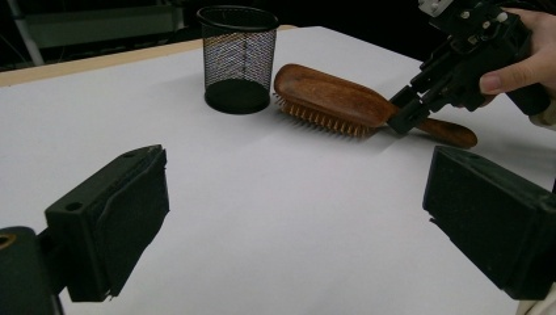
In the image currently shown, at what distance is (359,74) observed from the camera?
47.6cm

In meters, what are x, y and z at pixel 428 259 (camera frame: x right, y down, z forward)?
(0.113, 0.076, 0.213)

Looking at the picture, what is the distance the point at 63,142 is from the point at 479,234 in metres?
0.32

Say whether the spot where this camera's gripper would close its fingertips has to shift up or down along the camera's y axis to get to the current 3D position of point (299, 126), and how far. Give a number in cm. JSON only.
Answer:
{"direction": "up", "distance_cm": 3.8}

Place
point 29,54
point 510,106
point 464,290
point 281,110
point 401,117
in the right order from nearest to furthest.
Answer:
point 464,290, point 401,117, point 281,110, point 510,106, point 29,54

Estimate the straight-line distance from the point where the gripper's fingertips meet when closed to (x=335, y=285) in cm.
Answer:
11.8

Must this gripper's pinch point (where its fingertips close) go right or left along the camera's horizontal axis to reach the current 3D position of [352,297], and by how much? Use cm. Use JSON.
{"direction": "right", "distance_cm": 3.8}

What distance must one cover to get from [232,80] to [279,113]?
73 millimetres

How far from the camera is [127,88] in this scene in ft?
1.18

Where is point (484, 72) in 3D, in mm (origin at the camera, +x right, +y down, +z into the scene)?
(190, -78, 259)

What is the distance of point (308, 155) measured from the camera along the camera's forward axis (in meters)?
0.29

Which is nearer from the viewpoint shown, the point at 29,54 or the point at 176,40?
the point at 176,40

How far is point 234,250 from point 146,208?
0.13 meters

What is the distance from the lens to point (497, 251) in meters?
0.07

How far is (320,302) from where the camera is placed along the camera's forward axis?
0.590 ft

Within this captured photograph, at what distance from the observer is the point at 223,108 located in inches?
13.21

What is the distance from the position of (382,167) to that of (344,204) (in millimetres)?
74

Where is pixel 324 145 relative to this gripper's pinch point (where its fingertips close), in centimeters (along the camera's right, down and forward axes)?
(4.1, -1.6, 19.9)

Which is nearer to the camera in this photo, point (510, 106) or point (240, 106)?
point (240, 106)

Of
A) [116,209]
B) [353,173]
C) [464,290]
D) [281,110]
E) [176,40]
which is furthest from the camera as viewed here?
[176,40]

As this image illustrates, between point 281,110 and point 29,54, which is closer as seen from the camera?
point 281,110

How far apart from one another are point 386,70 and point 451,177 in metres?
0.47

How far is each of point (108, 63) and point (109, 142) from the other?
241mm

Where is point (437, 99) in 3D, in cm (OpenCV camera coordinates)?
(16.2, -5.9, 28.8)

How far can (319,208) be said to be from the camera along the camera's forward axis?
0.24m

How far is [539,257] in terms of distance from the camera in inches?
2.56

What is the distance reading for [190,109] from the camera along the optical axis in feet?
1.11
